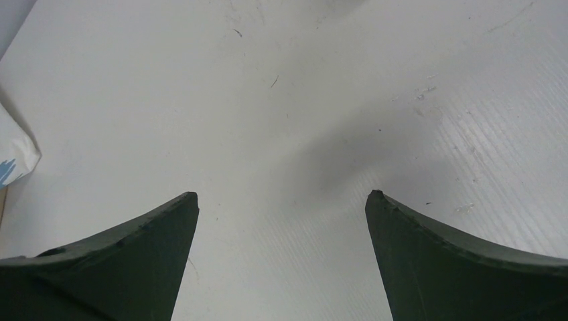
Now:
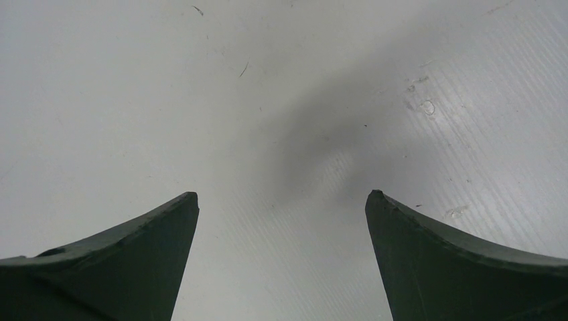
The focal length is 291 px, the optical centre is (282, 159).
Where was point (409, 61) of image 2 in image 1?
[419, 73]
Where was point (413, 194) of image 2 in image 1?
[423, 192]
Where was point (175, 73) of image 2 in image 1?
[215, 85]
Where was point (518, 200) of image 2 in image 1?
[522, 198]
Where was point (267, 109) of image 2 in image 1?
[293, 115]
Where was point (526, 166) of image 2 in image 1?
[528, 166]
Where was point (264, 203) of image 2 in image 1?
[288, 200]
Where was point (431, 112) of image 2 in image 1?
[438, 118]
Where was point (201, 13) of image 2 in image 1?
[241, 35]
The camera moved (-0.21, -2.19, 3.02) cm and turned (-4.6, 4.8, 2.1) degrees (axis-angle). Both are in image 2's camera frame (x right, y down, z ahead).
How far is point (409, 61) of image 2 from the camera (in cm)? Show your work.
Same point in image 1: (419, 73)
Lens distortion: small
With the camera's turn undone = (419, 73) rotated by (4.6, -4.8, -2.1) degrees = (390, 46)
Parallax in x = 390 − 409 = -19 px
Pixels from centre = 390 − 282 = 108 px
Depth = (focal length × move right − pixels from centre × move ahead) ÷ parallax = (291 × (-0.21) − 108 × 3.02) ÷ (-19) = (-61.11 − 326.16) ÷ (-19) = -387.27 ÷ (-19) = 20.4 cm
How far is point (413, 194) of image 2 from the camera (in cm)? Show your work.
Same point in image 1: (423, 192)
Lens distortion: small
With the camera's turn undone = (423, 192) rotated by (4.6, -4.8, -2.1) degrees = (394, 163)
Parallax in y = 163 − 194 = -31 px
Pixels from centre = 163 − 159 = 4 px
Depth = (focal length × move down − pixels from centre × move ahead) ÷ parallax = (291 × (-2.19) − 4 × 3.02) ÷ (-31) = (-637.29 − 12.08) ÷ (-31) = -649.37 ÷ (-31) = 20.9 cm
